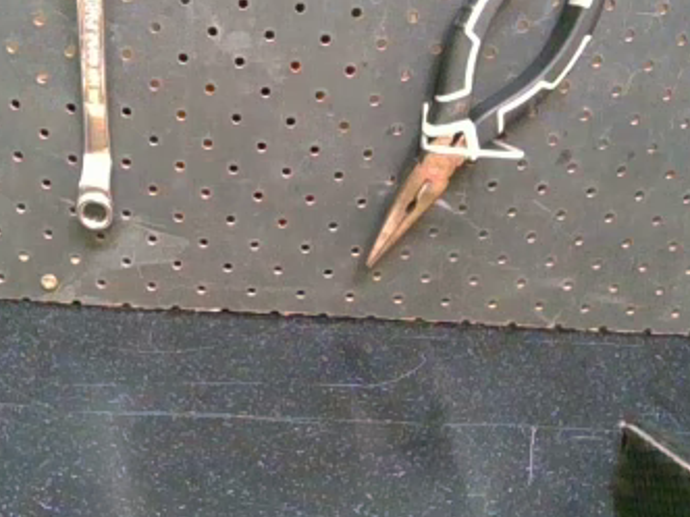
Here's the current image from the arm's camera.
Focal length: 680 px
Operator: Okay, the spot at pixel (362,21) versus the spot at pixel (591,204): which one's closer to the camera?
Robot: the spot at pixel (362,21)
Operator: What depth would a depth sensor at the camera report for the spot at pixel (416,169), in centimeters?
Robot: 33 cm
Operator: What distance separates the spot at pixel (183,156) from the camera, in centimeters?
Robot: 32 cm
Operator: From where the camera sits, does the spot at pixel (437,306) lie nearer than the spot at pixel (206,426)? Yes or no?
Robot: no
